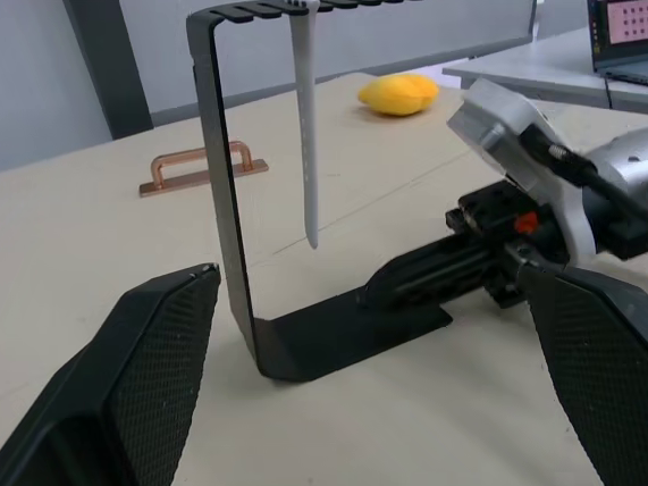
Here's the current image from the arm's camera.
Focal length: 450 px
### If you measured straight from the spot at pixel (615,60) to the spot at pixel (87,1) with a ruler, what would you get?
A) 451.1 centimetres
B) 95.1 centimetres
C) 207.1 centimetres
B

### i need the depth for the spot at pixel (87,1)
A) 129.6 centimetres
B) 66.0 centimetres
B

### Would you say the spot at pixel (504,449) is behind the spot at pixel (434,348), depth-wise, from the camera's view?
A) Yes
B) No
B

